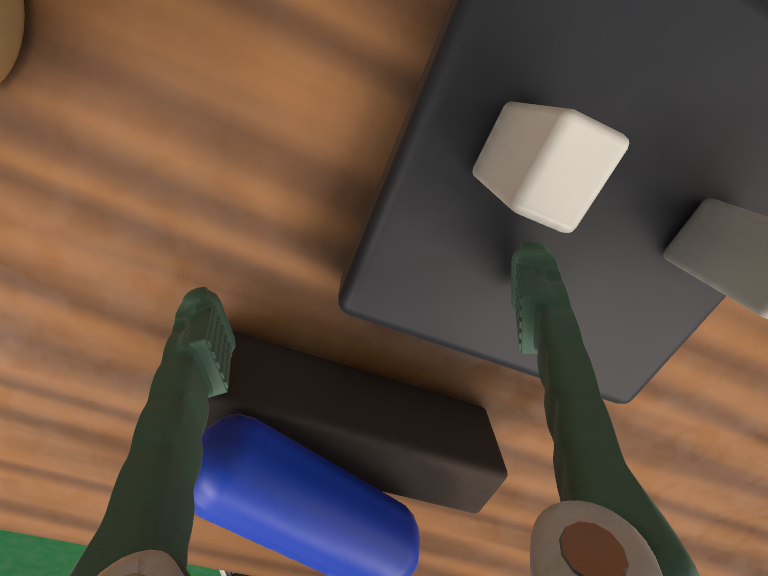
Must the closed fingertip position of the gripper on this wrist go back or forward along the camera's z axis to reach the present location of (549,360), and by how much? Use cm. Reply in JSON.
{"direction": "back", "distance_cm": 6.8}

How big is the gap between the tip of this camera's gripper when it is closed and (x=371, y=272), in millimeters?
12

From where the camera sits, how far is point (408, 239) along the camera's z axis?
0.175 meters

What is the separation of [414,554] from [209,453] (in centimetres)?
11.3

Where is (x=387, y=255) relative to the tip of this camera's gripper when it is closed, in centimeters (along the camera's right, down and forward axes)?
(0.9, -1.8, 0.1)

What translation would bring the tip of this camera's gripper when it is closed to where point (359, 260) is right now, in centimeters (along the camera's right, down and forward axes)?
(-0.4, -1.6, 0.5)

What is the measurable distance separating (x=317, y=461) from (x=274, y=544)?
37 mm

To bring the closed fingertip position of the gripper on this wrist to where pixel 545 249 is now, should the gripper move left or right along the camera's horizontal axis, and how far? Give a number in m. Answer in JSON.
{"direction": "right", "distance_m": 0.071}

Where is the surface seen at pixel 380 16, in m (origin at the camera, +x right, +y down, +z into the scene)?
(-0.001, -0.114, 0.166)

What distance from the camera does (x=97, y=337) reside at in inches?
9.24

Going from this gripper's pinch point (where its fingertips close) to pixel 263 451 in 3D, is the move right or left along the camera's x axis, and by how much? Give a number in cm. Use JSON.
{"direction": "left", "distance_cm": 4.5}

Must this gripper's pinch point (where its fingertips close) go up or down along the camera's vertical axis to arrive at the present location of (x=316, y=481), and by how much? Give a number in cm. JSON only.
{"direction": "down", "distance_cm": 8.4}

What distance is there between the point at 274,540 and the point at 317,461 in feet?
0.116

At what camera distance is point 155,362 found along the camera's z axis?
0.801 ft

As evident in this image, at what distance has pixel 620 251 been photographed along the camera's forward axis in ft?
0.591

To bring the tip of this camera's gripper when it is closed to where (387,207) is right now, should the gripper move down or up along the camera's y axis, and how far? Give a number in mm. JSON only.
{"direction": "up", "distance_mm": 38}

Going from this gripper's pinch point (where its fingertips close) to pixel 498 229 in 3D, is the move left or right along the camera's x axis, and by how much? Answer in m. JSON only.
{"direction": "right", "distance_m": 0.057}

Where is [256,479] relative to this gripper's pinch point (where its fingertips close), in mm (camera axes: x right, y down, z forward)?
(-45, 75, -14)

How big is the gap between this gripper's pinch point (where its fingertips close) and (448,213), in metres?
0.050

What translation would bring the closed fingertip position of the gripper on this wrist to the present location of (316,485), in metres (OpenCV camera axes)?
(-0.023, 0.085, 0.001)
